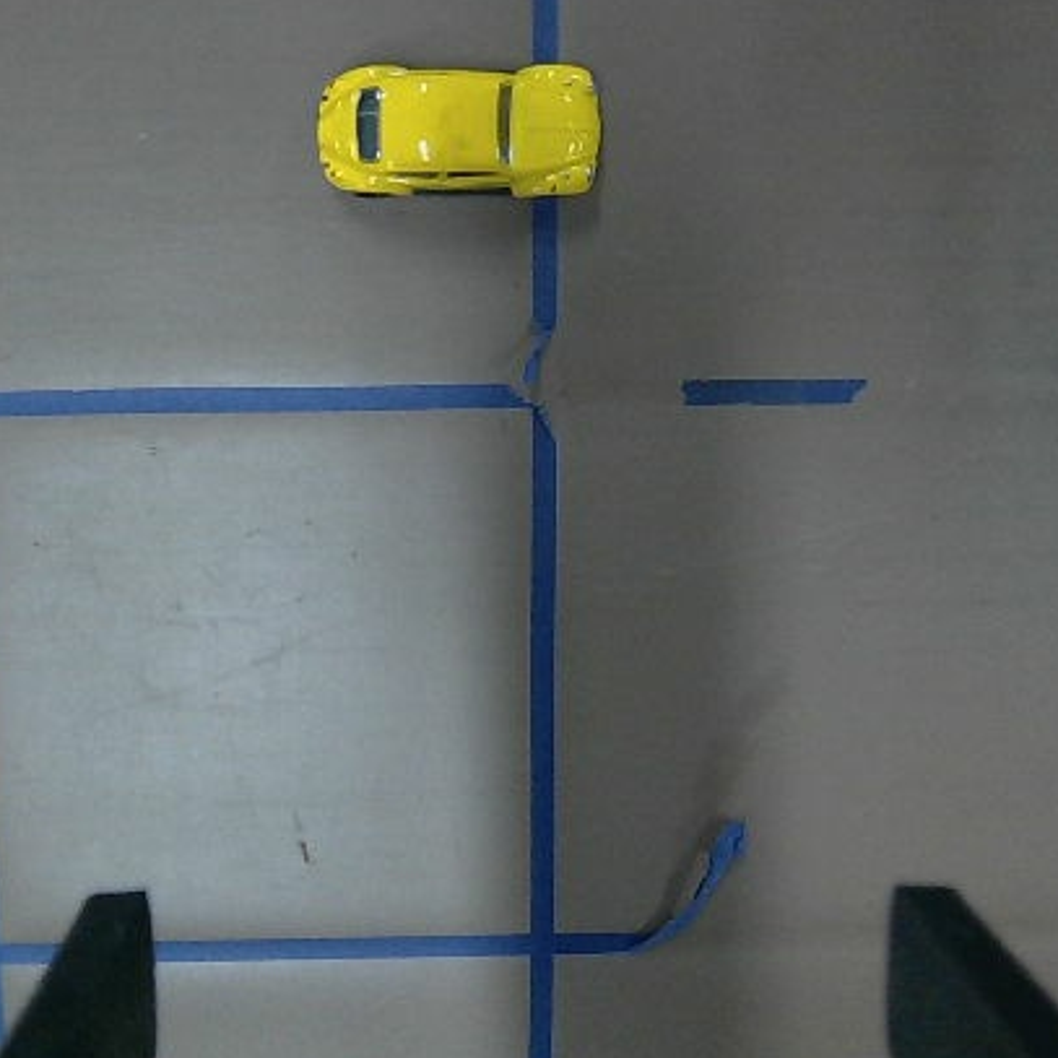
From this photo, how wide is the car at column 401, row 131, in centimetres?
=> about 4.3 centimetres
